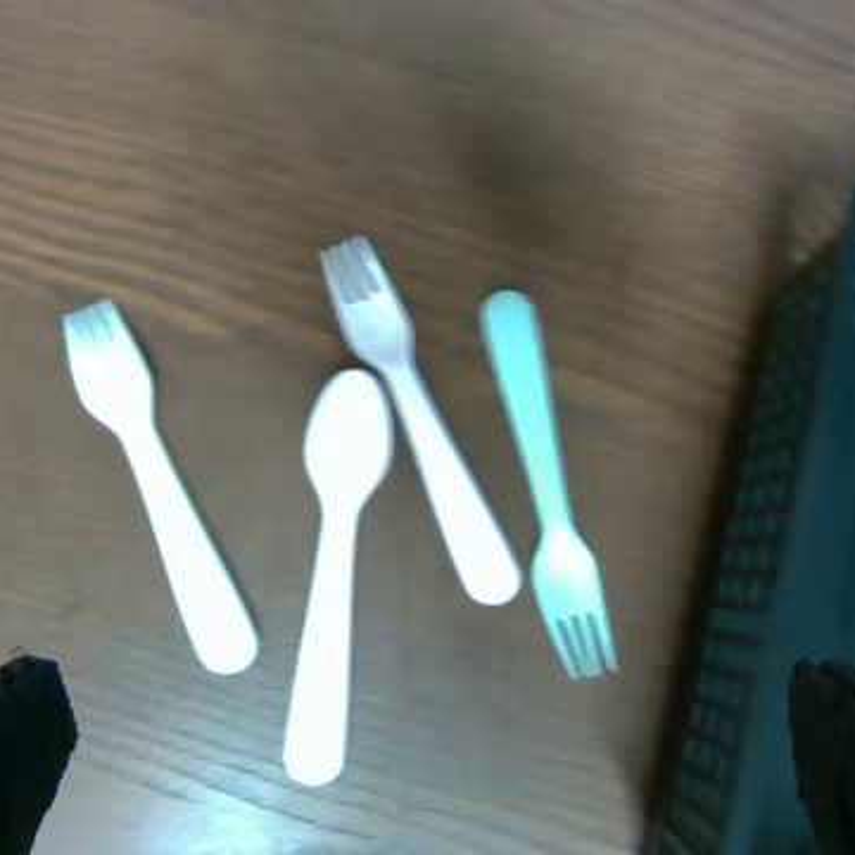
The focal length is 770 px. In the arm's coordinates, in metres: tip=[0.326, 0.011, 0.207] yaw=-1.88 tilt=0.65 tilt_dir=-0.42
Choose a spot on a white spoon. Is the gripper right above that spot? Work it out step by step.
White spoon: at (350, 435)
Where the gripper would land: (366, 617)
Offset right in the image: about -0.009 m
Offset up in the image: about 0.072 m
Image right, in the arm's axes = (cos(yaw), sin(yaw)) = (cos(-1.88), sin(-1.88)) = (-0.304, -0.953)
Image up, in the arm's axes = (-sin(yaw), cos(yaw)) = (0.953, -0.304)
Move = offset right * image right + offset up * image up = -0.009 * (-0.304, -0.953) + 0.072 * (0.953, -0.304) = (0.071, -0.013) m
New position = tip + move = (0.326, 0.011) + (0.071, -0.013) = (0.397, -0.002) m
Length of the move = sqrt(0.071^2 + (-0.013)^2) = 0.072 m
Lined up (within 0.02 m)? 0.072 >= 0.02, so no
